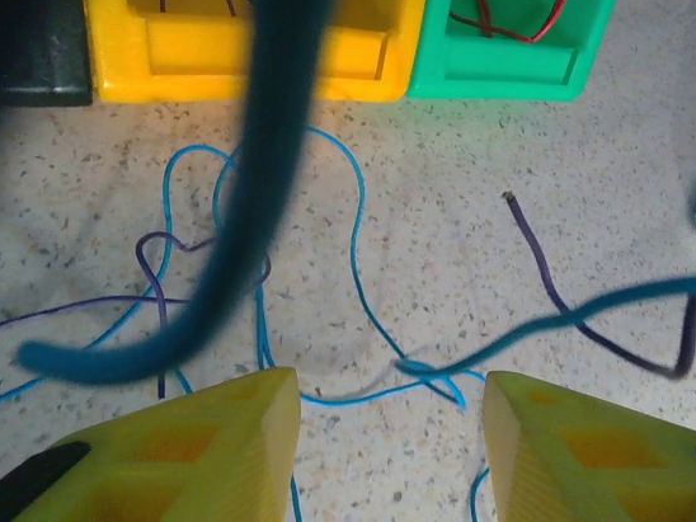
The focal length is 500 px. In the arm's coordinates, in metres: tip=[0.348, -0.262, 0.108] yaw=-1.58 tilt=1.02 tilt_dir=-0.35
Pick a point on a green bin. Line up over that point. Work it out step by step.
Green bin: at (511, 71)
Spot straight below the gripper: (260, 426)
Error right in the image ≈ 0.094 m
Error up in the image ≈ 0.162 m
Image right, in the arm's axes = (cos(yaw), sin(yaw)) = (cos(-1.58), sin(-1.58)) = (-0.009, -1.000)
Image up, in the arm's axes = (-sin(yaw), cos(yaw)) = (1.000, -0.009)
Move = error right × image right + error up × image up = 0.094 × (-0.009, -1.000) + 0.162 × (1.000, -0.009) = (0.161, -0.095) m
New position = tip + move = (0.348, -0.262) + (0.161, -0.095) = (0.509, -0.357) m
Distance to move = √(0.161² + (-0.095)²) = 0.187 m
Lined up before moving (within 0.02 m)? 0.187 ≥ 0.02, so no
